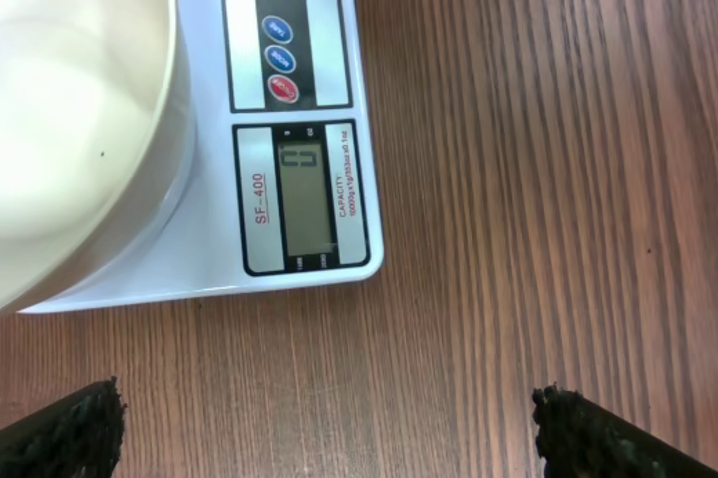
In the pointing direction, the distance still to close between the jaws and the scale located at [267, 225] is 11.2 centimetres.
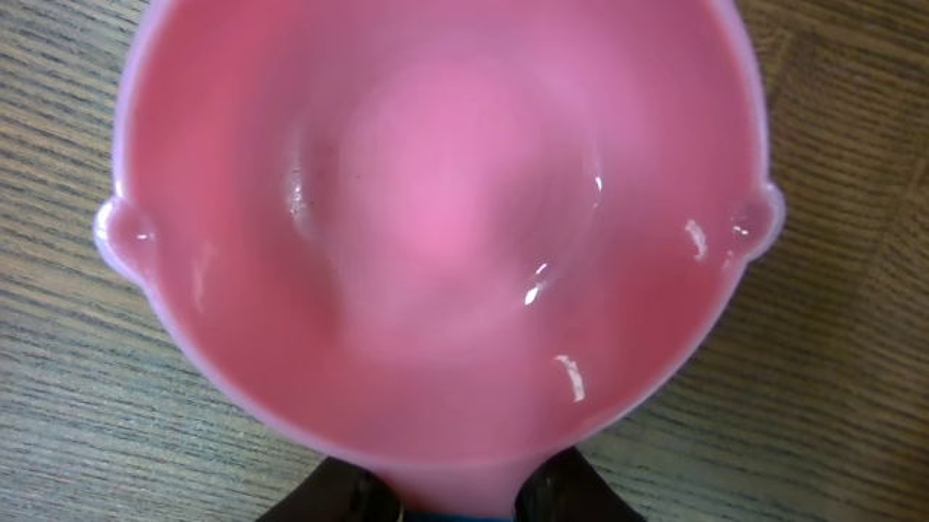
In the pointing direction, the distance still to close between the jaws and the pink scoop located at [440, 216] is 1.3 centimetres.
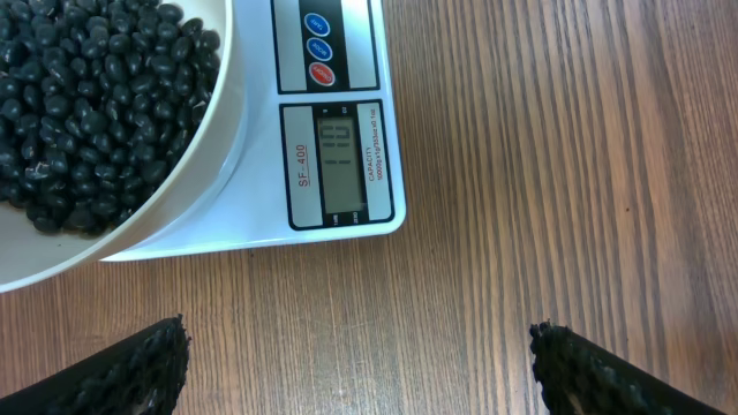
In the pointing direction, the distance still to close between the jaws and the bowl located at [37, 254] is 5.8 centimetres.
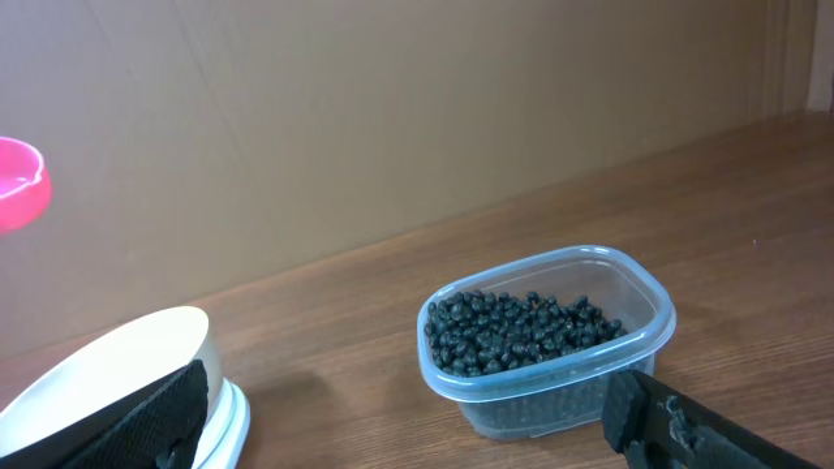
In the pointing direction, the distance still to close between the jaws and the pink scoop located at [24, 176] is 18.9 centimetres.
